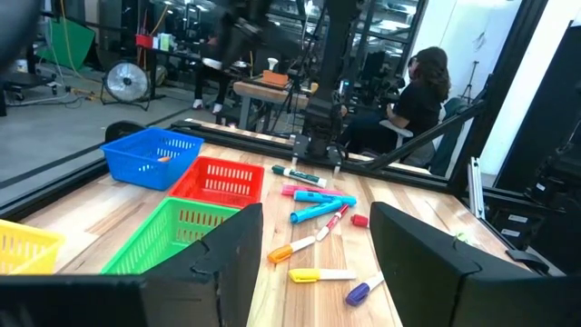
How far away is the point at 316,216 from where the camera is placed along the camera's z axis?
1.647 ft

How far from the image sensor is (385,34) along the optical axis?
3.614 m

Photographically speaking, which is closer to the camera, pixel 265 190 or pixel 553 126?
pixel 265 190

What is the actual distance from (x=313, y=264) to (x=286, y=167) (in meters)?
0.330

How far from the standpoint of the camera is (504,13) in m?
3.325

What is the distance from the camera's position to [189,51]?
11.502 feet

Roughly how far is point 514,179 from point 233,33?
302.6 cm

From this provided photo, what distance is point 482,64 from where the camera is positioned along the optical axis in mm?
3521

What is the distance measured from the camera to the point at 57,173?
6.809 ft

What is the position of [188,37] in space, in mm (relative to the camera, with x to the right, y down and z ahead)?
(-1355, -1676, 3809)

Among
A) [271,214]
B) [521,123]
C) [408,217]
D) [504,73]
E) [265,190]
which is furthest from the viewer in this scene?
[521,123]

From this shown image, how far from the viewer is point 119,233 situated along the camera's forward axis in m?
0.362

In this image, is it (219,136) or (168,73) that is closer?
(219,136)

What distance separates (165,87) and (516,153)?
4.545m

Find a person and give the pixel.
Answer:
(419, 94)

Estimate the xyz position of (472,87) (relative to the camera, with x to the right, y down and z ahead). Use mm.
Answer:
(2232, -976, 3614)

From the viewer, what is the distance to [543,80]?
8.319 ft

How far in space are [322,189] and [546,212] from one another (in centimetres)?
58.9

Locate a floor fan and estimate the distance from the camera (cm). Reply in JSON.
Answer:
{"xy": [125, 84], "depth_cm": 352.5}
